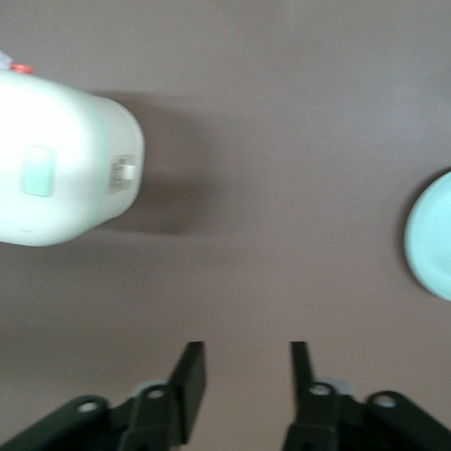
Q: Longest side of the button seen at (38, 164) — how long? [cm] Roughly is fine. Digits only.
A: 4
